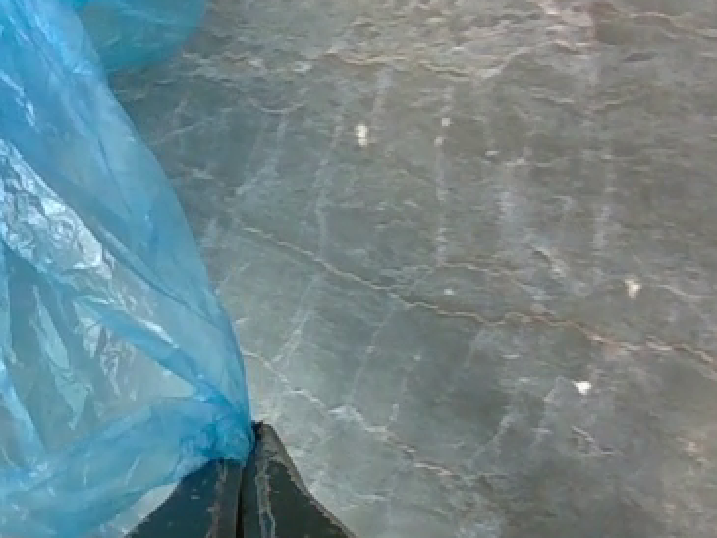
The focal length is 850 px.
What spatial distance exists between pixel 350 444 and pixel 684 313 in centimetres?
8.0

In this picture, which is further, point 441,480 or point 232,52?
point 232,52

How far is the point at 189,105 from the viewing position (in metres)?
0.229

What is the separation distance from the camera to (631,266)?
0.639 feet

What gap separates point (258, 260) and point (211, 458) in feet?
0.340

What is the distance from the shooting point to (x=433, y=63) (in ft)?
0.697

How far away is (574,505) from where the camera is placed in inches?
7.53

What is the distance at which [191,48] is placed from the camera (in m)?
0.231

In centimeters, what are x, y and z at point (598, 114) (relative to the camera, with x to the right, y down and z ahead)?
(5.2, -3.4, 20.1)

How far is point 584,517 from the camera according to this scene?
19.0 centimetres

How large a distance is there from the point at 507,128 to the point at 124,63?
0.347 feet

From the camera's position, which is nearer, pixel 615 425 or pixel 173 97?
pixel 615 425

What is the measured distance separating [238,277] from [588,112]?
92 mm

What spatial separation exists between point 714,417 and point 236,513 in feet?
0.407

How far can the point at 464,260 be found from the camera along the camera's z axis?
20.5 centimetres

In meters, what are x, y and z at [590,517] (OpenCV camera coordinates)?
(0.050, 0.055, 0.190)

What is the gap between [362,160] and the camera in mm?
214

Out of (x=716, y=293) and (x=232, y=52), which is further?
(x=232, y=52)

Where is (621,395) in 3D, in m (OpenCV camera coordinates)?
(0.057, 0.028, 0.192)

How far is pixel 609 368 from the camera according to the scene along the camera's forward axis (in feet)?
0.633

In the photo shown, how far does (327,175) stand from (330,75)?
0.083ft
